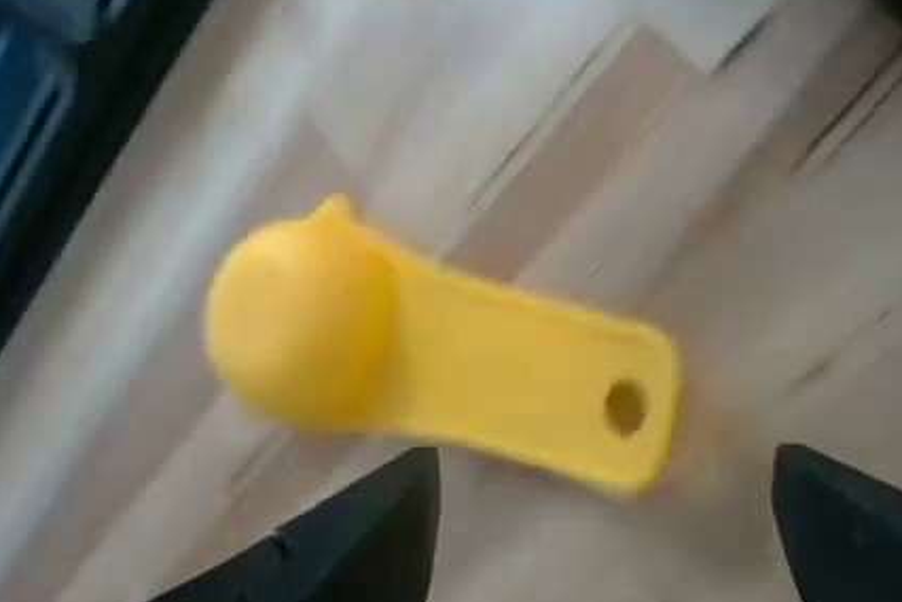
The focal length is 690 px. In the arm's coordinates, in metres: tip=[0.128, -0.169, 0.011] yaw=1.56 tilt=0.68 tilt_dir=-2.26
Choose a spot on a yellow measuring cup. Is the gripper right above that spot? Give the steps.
Yellow measuring cup: pixel (363, 342)
Going straight down, the gripper lands at: (657, 464)
Gap right in the image ~ -0.069 m
Gap up in the image ~ 0.024 m
Image right, in the arm's axes = (cos(yaw), sin(yaw)) = (cos(1.56), sin(1.56)) = (0.011, 1.000)
Image up, in the arm's axes = (-sin(yaw), cos(yaw)) = (-1.000, 0.011)
Move = gap right * image right + gap up * image up = -0.069 * (0.011, 1.000) + 0.024 * (-1.000, 0.011) = (-0.025, -0.069) m
New position = tip + move = (0.128, -0.169) + (-0.025, -0.069) = (0.103, -0.238) m
Distance to move = sqrt((-0.025)**2 + (-0.069)**2) = 0.073 m
Lined up (within 0.02 m)? 0.073 >= 0.02, so no
